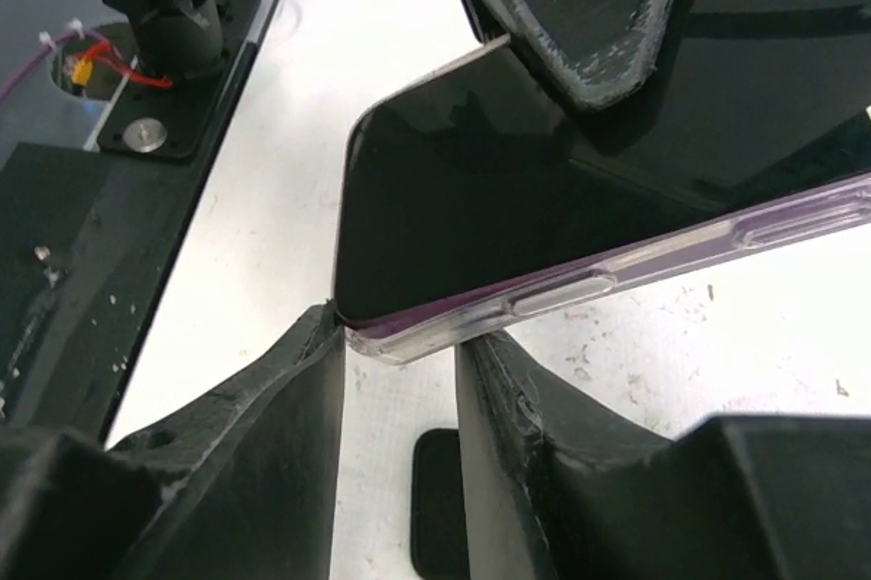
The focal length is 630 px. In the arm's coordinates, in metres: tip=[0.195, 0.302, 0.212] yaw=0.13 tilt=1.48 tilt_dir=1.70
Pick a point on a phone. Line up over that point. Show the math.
Phone: pixel (829, 113)
Spot straight below the gripper: (400, 327)
Offset right in the picture ≈ 0.066 m
Offset up in the picture ≈ 0.006 m
Picture right, in the arm's axes = (cos(yaw), sin(yaw)) = (cos(0.13), sin(0.13)) = (0.992, 0.130)
Picture up, in the arm's axes = (-sin(yaw), cos(yaw)) = (-0.130, 0.992)
Move = offset right · picture right + offset up · picture up = 0.066 · (0.992, 0.130) + 0.006 · (-0.130, 0.992) = (0.065, 0.015) m
Target = tip + move = (0.195, 0.302) + (0.065, 0.015) = (0.260, 0.317) m
Distance to move = √(0.065² + 0.015²) = 0.067 m
Lined up already (within 0.02 m)? 0.067 ≥ 0.02, so no
